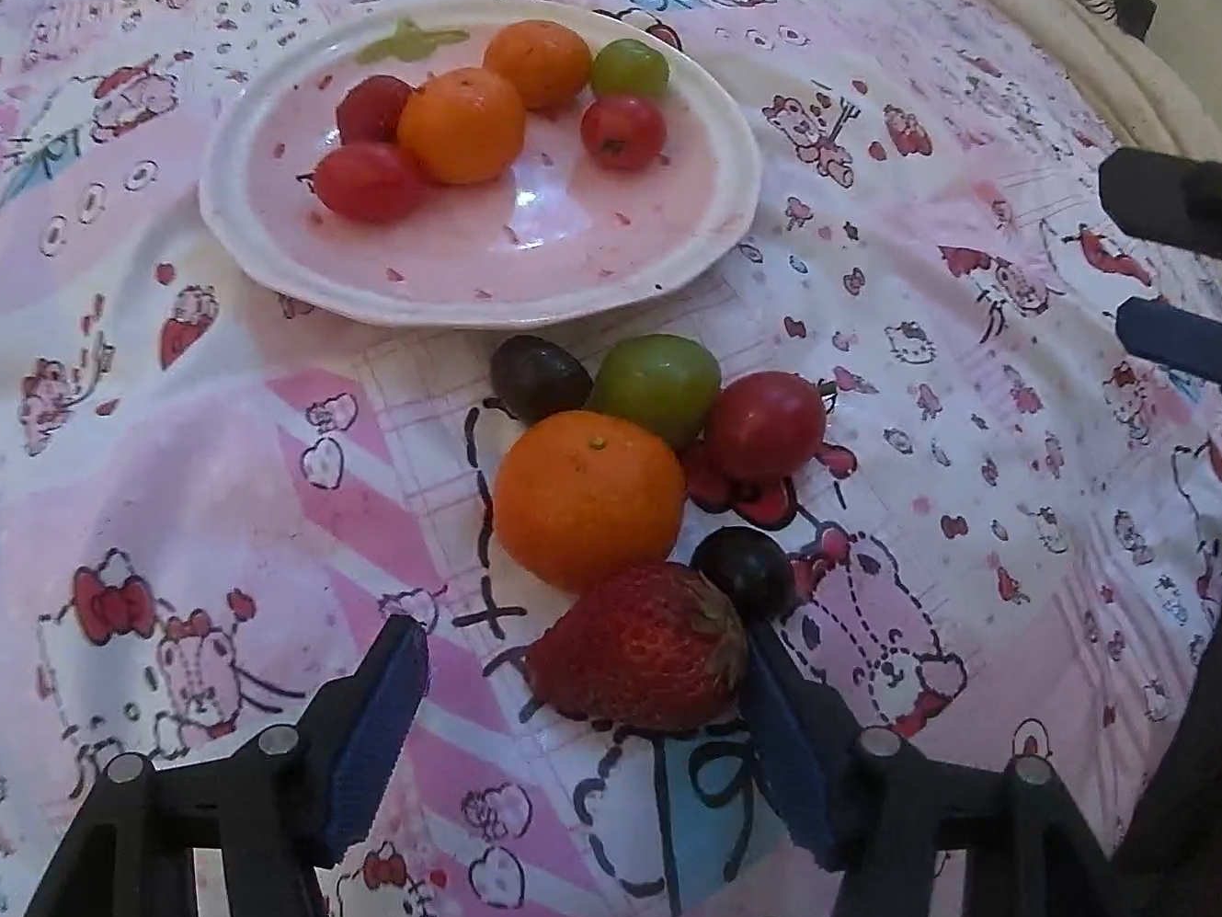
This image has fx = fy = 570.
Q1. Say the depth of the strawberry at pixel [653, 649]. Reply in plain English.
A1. The strawberry at pixel [653, 649] has a depth from the camera of 3.8 inches.

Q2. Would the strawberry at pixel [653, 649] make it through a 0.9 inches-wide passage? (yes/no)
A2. No.

